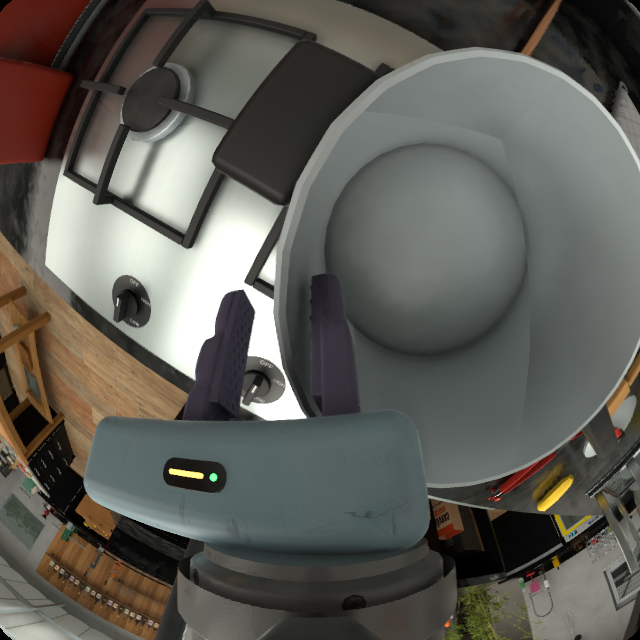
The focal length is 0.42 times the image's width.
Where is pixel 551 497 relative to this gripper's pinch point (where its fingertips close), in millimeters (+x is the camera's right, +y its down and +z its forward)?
(657, 515, 313)

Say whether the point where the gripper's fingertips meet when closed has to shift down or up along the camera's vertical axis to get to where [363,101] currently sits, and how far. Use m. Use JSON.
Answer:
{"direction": "up", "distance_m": 0.046}

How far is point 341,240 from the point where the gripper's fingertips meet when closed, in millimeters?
100

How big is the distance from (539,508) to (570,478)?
0.493ft

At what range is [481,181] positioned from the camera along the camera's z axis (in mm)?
172

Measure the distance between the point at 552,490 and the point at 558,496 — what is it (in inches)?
1.15

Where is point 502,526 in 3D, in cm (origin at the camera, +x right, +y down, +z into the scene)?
(220.6, 249.6, 200.5)

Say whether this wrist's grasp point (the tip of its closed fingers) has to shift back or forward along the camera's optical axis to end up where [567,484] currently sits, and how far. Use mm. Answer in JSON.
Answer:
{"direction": "forward", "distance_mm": 279}

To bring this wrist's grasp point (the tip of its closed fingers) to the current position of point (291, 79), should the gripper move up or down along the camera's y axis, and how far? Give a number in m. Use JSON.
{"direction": "up", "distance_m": 0.063}

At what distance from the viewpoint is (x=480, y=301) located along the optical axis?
21.2cm

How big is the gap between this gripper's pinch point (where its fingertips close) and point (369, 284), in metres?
0.11

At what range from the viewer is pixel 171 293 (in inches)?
11.01

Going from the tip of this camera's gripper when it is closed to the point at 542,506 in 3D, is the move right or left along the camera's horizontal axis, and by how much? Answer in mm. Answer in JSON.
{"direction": "right", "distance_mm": 656}

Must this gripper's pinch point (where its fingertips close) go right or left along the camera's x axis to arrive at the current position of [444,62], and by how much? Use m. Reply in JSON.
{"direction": "right", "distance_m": 0.040}

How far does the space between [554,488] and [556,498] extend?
3.4cm

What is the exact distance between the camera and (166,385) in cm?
157.7

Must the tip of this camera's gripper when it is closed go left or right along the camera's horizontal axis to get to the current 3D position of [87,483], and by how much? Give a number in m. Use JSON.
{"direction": "left", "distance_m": 0.071}

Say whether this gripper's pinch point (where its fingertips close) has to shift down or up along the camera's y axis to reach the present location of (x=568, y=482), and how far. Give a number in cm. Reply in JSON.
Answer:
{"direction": "down", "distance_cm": 45.0}

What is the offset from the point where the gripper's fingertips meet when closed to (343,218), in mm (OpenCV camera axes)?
(21, -65, 78)

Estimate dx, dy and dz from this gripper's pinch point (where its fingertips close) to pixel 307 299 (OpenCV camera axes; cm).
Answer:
(-0.3, 0.4, 0.5)
